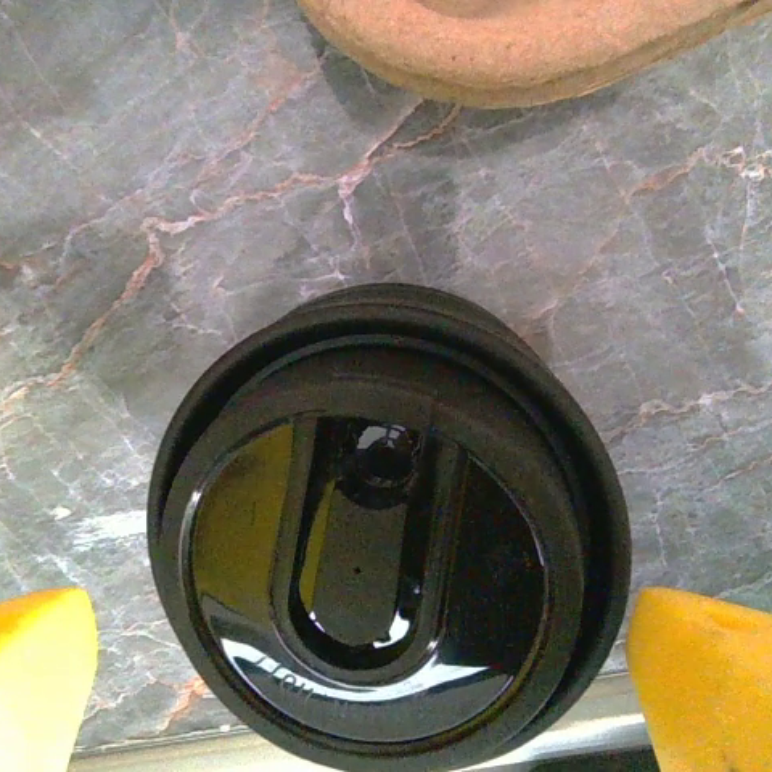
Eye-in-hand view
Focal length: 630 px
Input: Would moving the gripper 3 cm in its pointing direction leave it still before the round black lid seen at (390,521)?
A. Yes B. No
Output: B
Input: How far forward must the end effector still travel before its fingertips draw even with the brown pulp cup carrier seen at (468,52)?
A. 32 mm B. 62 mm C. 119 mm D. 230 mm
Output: A
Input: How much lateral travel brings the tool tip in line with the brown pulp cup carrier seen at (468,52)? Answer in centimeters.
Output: Right 1.5 cm.
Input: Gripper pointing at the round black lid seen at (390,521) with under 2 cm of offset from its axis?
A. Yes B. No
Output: A
